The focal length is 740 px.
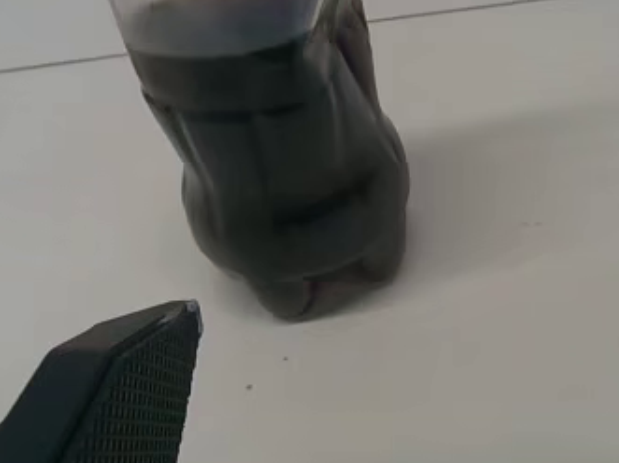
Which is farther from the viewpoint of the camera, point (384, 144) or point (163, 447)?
point (384, 144)

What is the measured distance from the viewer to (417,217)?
203 millimetres

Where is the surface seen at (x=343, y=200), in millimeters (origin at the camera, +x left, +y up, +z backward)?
(-8, 7, -169)

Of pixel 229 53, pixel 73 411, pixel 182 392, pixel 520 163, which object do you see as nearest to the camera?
pixel 73 411

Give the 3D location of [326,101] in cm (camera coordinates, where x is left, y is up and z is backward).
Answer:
(-0.4, 2.7, -15.5)

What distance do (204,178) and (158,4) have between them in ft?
0.130

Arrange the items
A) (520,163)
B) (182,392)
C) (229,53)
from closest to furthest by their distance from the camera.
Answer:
(182,392)
(229,53)
(520,163)

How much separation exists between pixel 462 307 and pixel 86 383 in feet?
0.384

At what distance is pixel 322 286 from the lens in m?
0.191

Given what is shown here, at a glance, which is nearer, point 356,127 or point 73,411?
point 73,411

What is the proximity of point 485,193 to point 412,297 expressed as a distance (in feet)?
0.141

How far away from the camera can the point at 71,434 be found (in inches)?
2.65

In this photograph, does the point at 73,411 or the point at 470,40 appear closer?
the point at 73,411

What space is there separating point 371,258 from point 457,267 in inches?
0.88

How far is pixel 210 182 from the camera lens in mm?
164

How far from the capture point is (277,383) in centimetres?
16.8

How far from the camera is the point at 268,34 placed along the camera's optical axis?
0.142 m

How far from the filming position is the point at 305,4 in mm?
142

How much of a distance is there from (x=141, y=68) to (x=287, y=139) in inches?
1.24

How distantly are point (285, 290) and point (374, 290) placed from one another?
23mm

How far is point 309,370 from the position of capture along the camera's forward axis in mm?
169

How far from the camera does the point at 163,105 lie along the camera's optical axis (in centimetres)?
15.4

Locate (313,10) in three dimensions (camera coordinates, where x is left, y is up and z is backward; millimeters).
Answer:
(-1, 42, -143)
